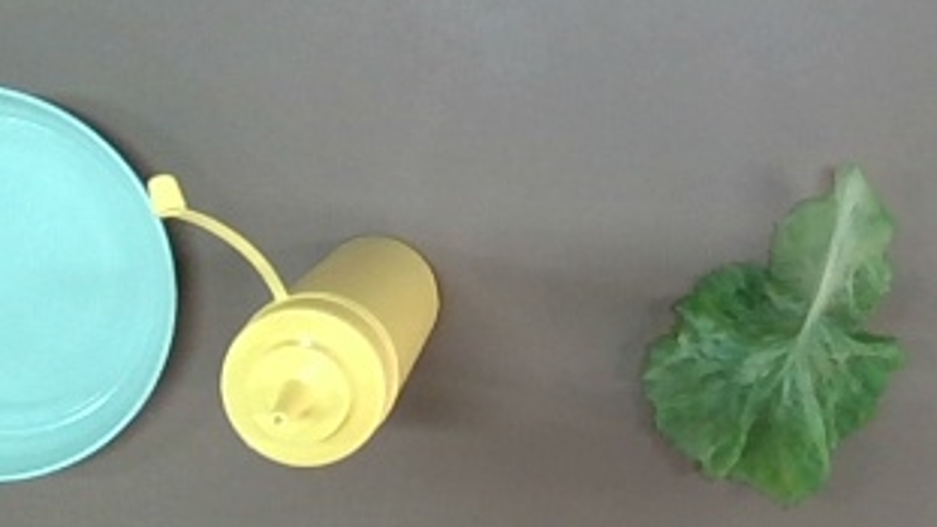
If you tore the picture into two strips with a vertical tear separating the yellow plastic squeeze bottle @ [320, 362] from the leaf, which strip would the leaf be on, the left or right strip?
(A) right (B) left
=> (A)
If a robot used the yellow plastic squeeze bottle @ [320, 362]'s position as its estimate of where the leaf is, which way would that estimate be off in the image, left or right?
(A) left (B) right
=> (A)
